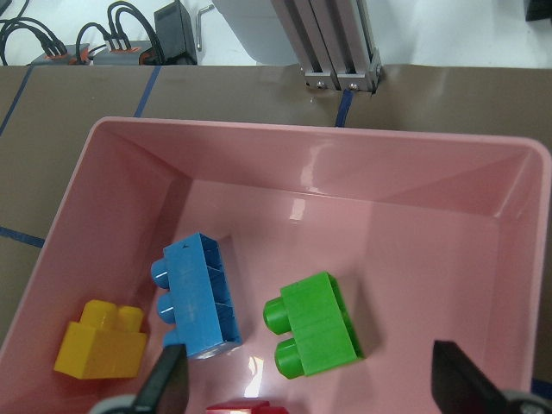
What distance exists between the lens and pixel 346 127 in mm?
361

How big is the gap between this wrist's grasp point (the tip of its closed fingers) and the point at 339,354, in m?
0.12

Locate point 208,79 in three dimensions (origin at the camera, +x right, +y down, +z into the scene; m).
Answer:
(-0.077, -0.142, 0.446)

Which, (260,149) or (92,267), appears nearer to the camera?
(260,149)

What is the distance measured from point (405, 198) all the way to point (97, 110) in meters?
0.39

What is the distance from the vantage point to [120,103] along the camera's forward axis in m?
0.49

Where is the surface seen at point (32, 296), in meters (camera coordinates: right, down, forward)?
(-0.183, 0.067, 0.298)

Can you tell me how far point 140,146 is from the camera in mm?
356

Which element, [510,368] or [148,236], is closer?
[510,368]

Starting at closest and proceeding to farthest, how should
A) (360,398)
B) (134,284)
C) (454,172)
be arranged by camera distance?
(454,172) < (360,398) < (134,284)

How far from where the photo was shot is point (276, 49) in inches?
18.72

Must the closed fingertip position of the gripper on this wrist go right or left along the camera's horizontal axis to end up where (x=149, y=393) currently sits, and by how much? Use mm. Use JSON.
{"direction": "left", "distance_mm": 48}

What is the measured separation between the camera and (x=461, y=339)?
0.897 ft

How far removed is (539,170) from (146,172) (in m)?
0.31

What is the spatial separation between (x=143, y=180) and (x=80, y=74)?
256 mm

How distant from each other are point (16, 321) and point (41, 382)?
57mm

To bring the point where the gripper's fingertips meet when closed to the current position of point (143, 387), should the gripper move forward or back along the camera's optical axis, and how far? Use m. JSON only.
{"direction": "back", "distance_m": 0.044}

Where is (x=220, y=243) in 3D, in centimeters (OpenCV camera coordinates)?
(-5.2, 3.3, 36.6)

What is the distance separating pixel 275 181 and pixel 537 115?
0.694ft

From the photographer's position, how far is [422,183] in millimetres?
276

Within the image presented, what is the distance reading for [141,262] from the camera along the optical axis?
0.39m

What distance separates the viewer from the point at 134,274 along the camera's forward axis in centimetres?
38.3

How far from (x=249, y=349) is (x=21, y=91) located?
1.671 ft

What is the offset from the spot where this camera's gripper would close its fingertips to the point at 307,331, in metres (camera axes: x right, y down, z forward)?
(0.009, 0.029, 0.119)

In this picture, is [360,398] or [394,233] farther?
[394,233]

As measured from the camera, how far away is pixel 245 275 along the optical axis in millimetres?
347

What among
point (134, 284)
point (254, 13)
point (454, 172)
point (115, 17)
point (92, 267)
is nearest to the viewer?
point (454, 172)
